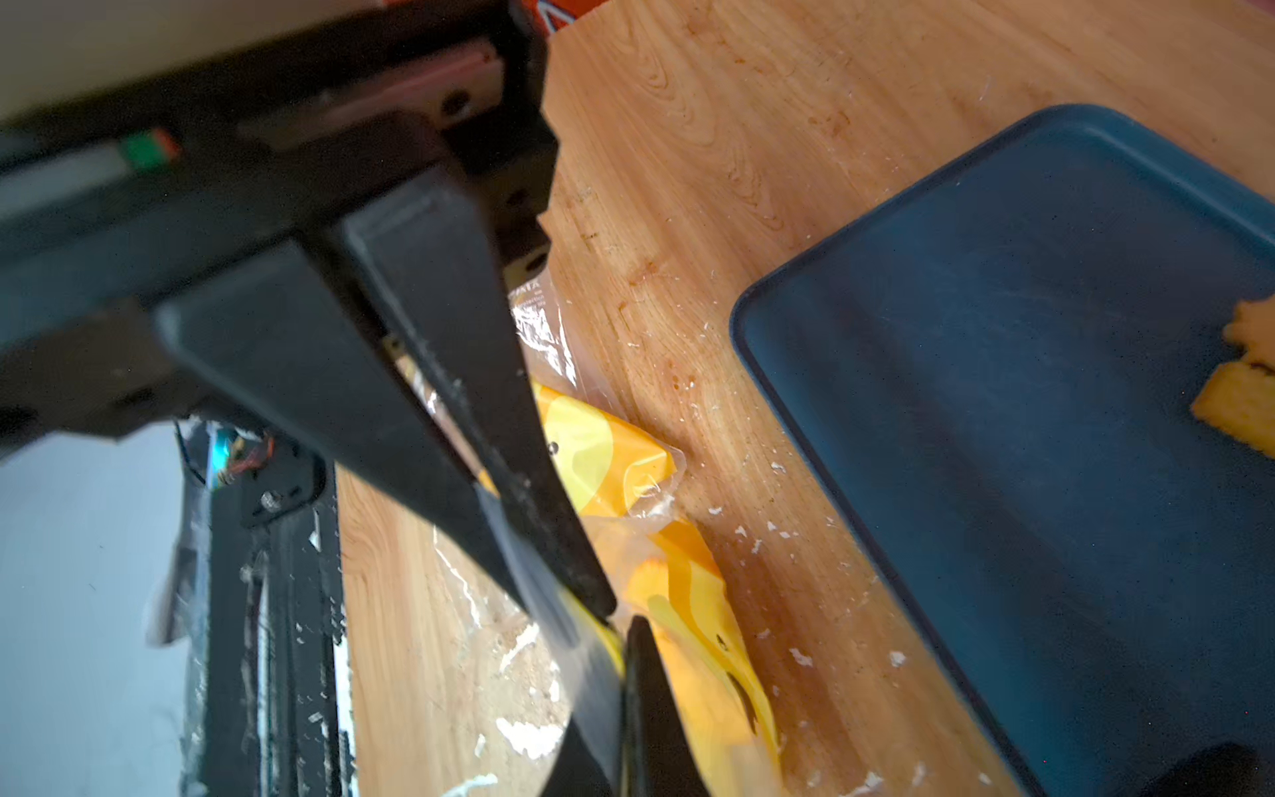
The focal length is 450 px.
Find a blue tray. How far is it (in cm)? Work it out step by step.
Location: (980, 355)
Endpoints: (1003, 132), (1003, 754)
Size in the image = 754 - 132 = 622 px
True size ~ 33.3 cm
Depth = focal length * true size / size in the image = 450 * 33.3 / 622 = 24.1 cm
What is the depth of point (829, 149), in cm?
33.7
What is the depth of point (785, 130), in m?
0.35
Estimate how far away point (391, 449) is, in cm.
7.0
